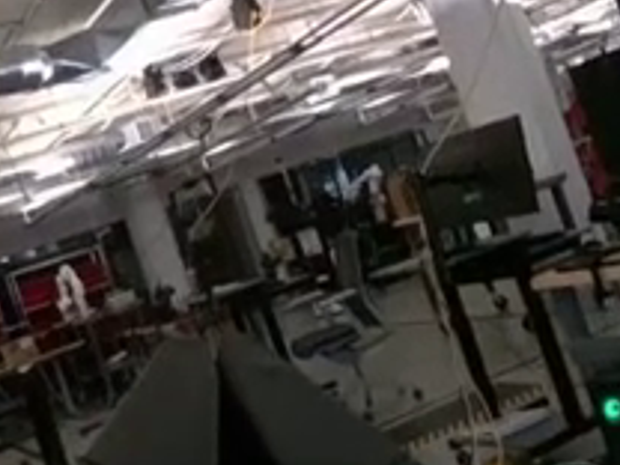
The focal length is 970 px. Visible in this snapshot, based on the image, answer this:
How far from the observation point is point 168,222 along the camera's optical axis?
211.81 inches

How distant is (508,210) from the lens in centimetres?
444.0

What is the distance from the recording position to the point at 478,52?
5317mm

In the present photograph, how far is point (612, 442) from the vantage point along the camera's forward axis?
3.842 meters

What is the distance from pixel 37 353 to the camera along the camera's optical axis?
4.952 metres

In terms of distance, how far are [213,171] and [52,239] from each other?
979mm

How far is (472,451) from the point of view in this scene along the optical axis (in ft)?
14.526

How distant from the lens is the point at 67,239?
17.172 feet

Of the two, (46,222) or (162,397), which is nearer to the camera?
(162,397)

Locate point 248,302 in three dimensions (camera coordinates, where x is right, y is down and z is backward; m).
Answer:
(-0.349, 0.382, -5.367)

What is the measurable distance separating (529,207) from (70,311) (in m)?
2.338

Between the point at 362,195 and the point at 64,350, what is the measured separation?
72.48 inches

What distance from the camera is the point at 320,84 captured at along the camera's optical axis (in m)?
5.573

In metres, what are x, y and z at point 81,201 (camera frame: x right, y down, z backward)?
(-1.269, -0.175, -5.285)

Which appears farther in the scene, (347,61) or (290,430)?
(347,61)

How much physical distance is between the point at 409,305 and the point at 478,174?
118.6 cm

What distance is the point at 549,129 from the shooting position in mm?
5115

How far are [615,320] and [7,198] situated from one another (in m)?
3.056

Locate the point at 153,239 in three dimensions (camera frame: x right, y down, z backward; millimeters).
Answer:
(-874, 41, -5344)

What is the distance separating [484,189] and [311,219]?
1.230 meters

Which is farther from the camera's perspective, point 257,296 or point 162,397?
point 257,296
